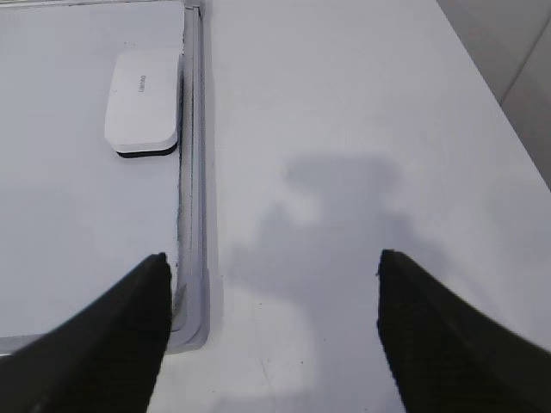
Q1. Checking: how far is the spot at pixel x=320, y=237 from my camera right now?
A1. 34.9 centimeters

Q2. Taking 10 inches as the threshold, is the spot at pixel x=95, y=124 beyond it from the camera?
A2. yes

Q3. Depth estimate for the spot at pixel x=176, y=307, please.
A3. 29.9 centimeters

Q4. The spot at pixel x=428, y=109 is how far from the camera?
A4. 43.6 centimeters

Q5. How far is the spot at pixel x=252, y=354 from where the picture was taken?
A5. 29.5 centimeters

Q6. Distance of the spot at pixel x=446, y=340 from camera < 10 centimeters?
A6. yes

